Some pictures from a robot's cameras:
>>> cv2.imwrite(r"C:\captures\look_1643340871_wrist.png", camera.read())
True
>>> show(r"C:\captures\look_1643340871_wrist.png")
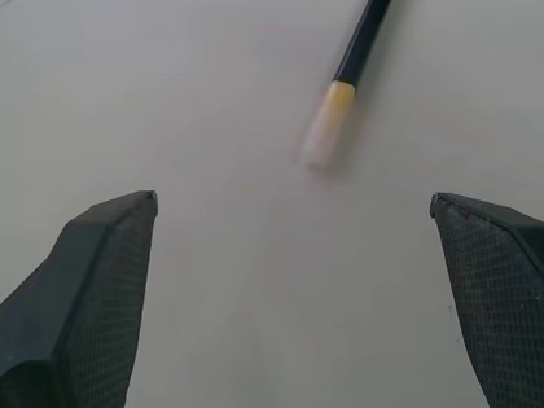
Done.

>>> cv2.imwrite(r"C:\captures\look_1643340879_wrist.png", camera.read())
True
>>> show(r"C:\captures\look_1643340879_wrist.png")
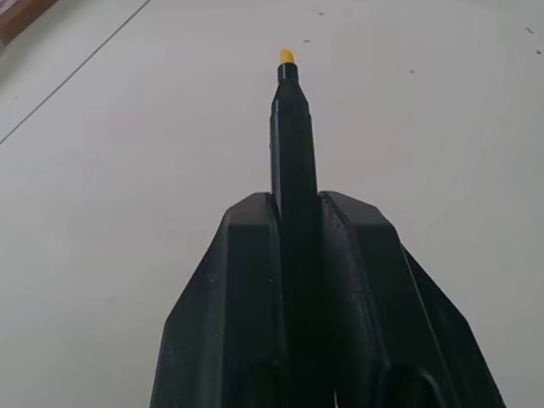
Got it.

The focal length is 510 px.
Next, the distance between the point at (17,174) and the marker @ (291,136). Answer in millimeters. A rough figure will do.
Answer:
181
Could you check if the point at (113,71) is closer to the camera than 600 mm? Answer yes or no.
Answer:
yes
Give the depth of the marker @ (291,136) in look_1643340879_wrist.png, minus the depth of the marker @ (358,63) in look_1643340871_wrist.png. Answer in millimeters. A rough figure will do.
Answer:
-109
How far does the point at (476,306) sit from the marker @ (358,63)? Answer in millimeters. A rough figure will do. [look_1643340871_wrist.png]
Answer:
146
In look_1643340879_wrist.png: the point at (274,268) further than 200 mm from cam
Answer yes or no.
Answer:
no
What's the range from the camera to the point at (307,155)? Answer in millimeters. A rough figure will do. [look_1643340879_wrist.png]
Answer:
101
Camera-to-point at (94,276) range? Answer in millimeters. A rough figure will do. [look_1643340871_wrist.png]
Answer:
67
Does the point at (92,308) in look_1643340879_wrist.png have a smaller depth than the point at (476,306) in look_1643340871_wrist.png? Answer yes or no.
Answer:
no
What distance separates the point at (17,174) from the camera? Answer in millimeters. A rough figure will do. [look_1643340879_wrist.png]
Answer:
235
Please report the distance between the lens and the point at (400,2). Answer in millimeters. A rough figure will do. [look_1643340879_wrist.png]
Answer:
301
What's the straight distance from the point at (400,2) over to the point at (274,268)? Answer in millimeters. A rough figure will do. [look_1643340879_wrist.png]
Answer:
276
